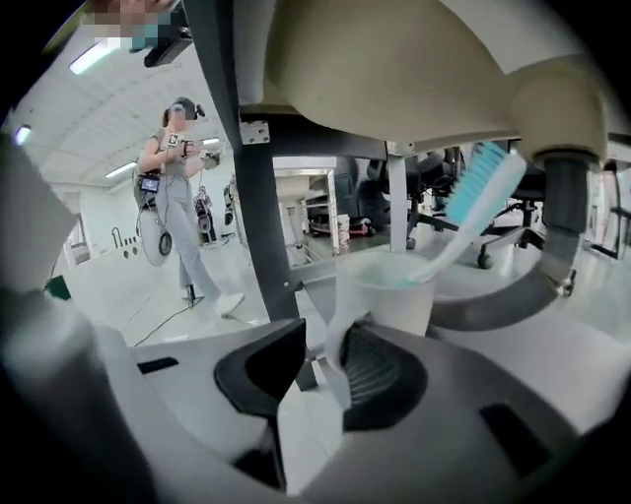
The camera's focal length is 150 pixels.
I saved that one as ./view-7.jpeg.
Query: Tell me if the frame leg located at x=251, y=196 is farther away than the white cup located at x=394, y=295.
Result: Yes.
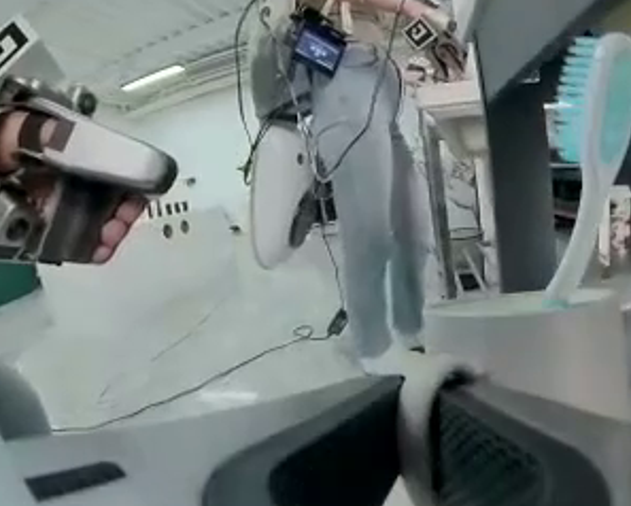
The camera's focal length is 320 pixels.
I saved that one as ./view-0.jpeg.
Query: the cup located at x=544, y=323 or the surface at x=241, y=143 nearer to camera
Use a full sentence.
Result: Depth-wise, of the cup located at x=544, y=323 and the surface at x=241, y=143, the nearer is the cup located at x=544, y=323.
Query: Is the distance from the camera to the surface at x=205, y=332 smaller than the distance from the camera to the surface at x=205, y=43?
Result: Yes.
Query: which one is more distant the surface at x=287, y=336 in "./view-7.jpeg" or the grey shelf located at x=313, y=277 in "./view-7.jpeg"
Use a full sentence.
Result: Given the surface at x=287, y=336 in "./view-7.jpeg" and the grey shelf located at x=313, y=277 in "./view-7.jpeg", the farther one from the lens is the grey shelf located at x=313, y=277 in "./view-7.jpeg".
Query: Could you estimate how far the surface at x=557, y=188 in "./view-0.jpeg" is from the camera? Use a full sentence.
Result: The z-distance from the camera to the surface at x=557, y=188 in "./view-0.jpeg" is 103 cm.
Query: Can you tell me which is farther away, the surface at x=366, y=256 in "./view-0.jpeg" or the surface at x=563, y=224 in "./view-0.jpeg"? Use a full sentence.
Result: Between the surface at x=366, y=256 in "./view-0.jpeg" and the surface at x=563, y=224 in "./view-0.jpeg", the object deeper in the scene is the surface at x=563, y=224 in "./view-0.jpeg".
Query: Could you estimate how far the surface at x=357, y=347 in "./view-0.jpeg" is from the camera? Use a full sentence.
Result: The picture puts the surface at x=357, y=347 in "./view-0.jpeg" at a depth of 97 cm.
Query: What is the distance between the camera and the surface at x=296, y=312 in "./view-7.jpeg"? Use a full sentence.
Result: Looking through the camera, the surface at x=296, y=312 in "./view-7.jpeg" is about 31 cm away.
